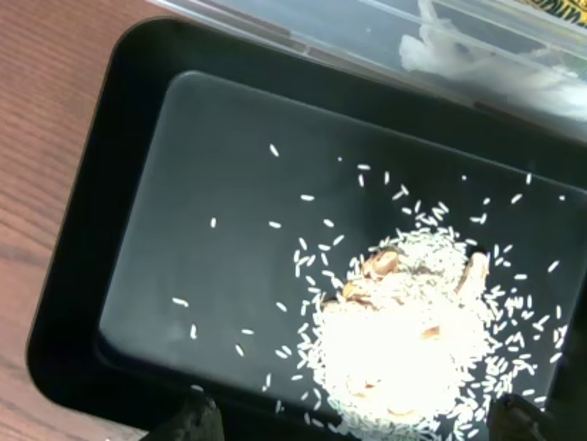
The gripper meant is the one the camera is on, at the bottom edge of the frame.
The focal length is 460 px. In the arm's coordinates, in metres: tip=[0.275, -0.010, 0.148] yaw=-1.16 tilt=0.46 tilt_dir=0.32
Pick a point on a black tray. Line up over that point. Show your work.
Black tray: at (211, 97)
Where the gripper would land: (337, 321)
Gap right in the picture ≈ -0.069 m
Gap up in the picture ≈ 0.120 m
Picture right, in the arm's axes = (cos(yaw), sin(yaw)) = (cos(-1.16), sin(-1.16)) = (0.399, -0.917)
Picture up, in the arm's axes = (-sin(yaw), cos(yaw)) = (0.917, 0.399)
Move = gap right × picture right + gap up × picture up = -0.069 × (0.399, -0.917) + 0.120 × (0.917, 0.399) = (0.083, 0.111) m
Target = tip + move = (0.275, -0.010) + (0.083, 0.111) = (0.358, 0.101) m
Length of the move = √(0.083² + 0.111²) = 0.139 m
Lined up already (within 0.02 m)? 0.139 ≥ 0.02, so no
